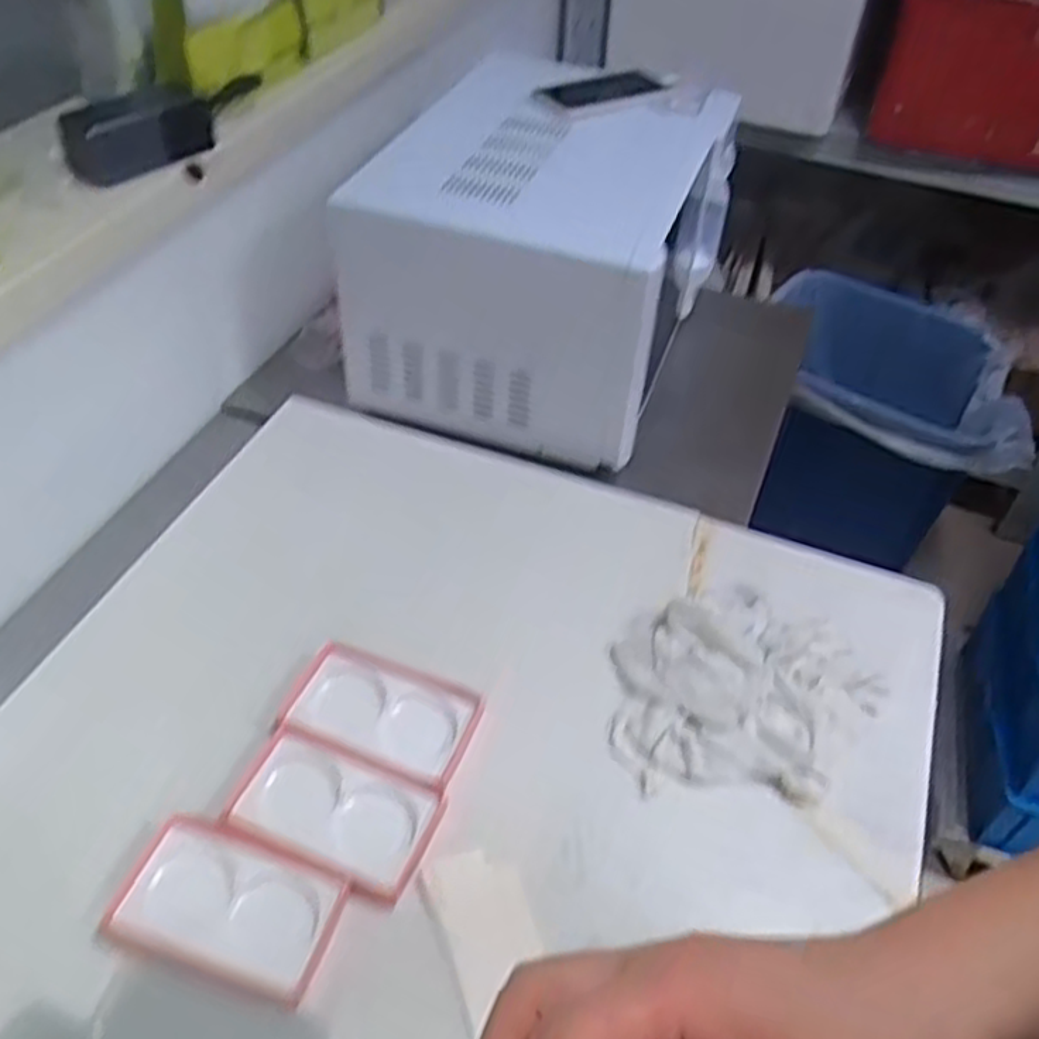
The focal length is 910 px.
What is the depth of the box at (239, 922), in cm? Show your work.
Opposite edges: (131, 872), (327, 950)
True span ≈ 14.4 cm
Apparent span = sqrt((327 - 131)^2 + (950 - 872)^2) = 211 px
Depth = focal length * true span / apparent span = 910 * 14.4 / 211 = 62.1 cm
